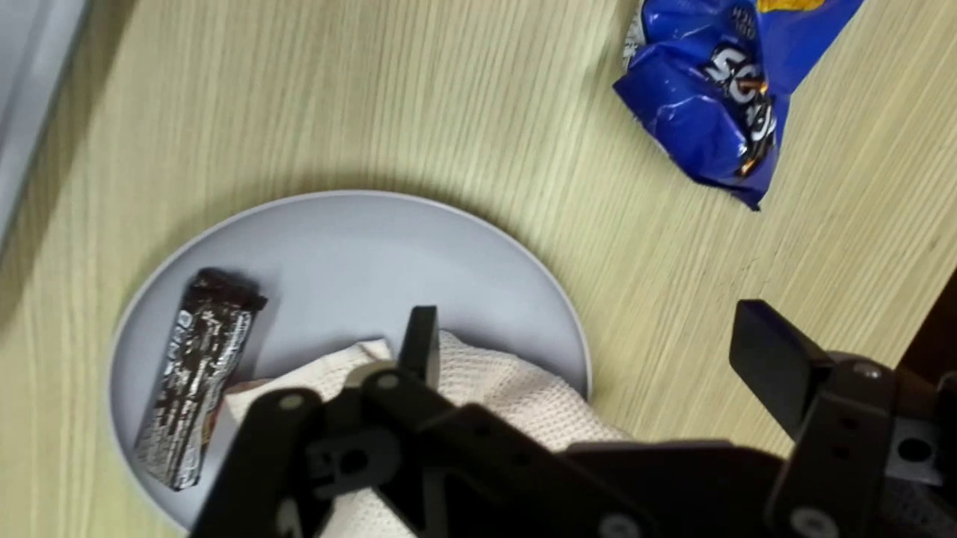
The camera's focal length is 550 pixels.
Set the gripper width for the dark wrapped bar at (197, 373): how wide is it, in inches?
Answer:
Around 1.3in.
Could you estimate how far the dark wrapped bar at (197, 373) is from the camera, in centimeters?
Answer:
Around 27.1cm.
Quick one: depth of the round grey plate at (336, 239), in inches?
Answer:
Around 11.0in.
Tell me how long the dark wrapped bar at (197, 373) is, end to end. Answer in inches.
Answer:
Around 4.6in.
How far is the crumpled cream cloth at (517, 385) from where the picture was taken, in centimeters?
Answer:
Around 30.8cm.
